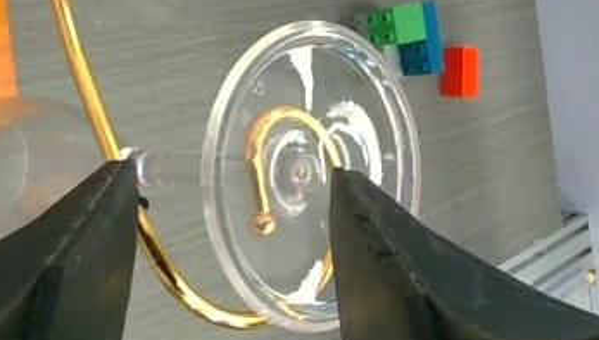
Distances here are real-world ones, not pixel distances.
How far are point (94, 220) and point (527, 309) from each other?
58mm

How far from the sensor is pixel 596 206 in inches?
37.67

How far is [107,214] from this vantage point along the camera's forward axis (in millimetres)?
109

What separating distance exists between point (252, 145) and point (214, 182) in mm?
13

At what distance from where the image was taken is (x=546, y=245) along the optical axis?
0.915 m

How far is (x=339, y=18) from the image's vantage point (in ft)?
2.196

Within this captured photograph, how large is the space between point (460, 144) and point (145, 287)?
39.4 cm

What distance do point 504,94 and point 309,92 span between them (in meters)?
0.726

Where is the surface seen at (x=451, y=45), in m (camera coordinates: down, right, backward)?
(-0.131, 0.158, -0.784)

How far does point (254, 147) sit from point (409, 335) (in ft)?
0.285

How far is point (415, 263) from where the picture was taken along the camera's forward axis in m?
0.091

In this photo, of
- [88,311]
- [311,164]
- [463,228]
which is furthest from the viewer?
[463,228]

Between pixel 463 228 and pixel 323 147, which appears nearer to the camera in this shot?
pixel 323 147

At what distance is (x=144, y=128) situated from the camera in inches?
21.09

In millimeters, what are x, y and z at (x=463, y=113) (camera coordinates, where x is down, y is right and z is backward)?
(-61, 171, -800)

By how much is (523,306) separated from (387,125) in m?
0.112

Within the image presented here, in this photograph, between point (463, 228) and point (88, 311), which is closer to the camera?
point (88, 311)

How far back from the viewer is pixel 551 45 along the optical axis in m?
0.928

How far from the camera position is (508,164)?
860 mm

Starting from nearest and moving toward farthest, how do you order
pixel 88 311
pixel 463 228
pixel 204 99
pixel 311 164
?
pixel 88 311, pixel 311 164, pixel 204 99, pixel 463 228

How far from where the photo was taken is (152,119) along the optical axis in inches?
21.26

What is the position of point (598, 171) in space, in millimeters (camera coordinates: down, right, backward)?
(0, 361, -940)
